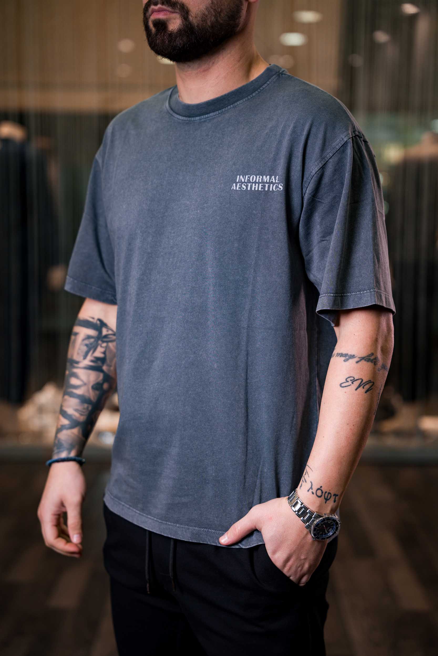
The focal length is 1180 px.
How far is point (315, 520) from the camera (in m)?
1.631
